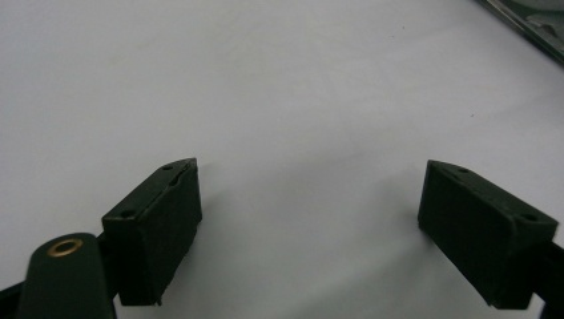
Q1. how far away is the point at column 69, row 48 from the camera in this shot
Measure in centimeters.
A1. That's 15 cm.

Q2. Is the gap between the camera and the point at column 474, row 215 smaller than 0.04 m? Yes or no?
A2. no

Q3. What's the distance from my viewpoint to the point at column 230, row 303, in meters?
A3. Its depth is about 0.10 m.

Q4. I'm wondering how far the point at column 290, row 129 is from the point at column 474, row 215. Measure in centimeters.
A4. Around 8 cm.

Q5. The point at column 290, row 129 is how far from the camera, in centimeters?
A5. The depth is 13 cm.

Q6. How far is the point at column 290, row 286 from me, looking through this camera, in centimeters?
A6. Estimated at 10 cm.

